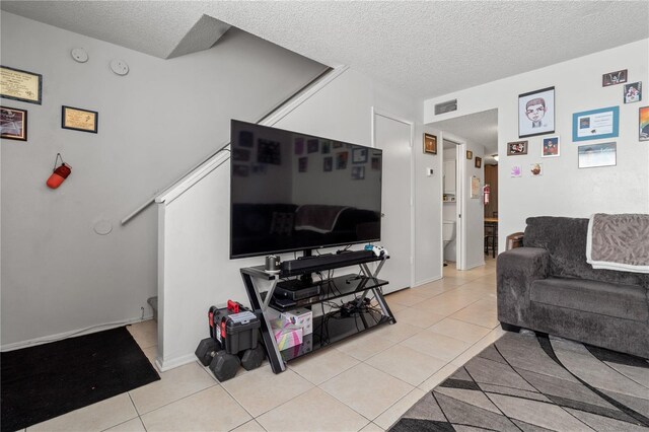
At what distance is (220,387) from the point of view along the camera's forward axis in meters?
1.79

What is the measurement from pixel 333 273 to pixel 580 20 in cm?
278

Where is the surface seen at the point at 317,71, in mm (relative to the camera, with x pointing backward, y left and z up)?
(-3900, 81, 1781)

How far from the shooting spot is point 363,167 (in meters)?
2.72

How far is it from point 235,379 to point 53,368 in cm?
116

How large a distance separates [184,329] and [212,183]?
0.98 meters

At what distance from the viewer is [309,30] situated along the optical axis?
248cm

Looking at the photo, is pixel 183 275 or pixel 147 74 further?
pixel 147 74

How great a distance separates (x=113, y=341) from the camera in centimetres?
236

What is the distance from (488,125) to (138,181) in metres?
4.13

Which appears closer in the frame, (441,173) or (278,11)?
(278,11)

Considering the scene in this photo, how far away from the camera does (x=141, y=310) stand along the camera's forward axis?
9.07 ft

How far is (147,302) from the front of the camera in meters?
2.79

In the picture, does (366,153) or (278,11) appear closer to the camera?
(278,11)

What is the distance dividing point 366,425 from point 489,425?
565 millimetres

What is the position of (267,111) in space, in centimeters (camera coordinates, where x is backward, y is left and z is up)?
(-352, 64, 117)

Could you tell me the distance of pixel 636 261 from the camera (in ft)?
7.46

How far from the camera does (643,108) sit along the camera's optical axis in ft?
8.73

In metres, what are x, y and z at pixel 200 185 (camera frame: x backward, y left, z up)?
(-2.11, 0.83, 0.21)

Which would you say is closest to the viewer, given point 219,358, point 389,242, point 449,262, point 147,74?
point 219,358

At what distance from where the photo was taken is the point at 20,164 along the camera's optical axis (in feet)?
7.34

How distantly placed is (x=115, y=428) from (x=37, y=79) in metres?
2.40

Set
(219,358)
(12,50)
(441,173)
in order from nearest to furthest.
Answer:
(219,358), (12,50), (441,173)
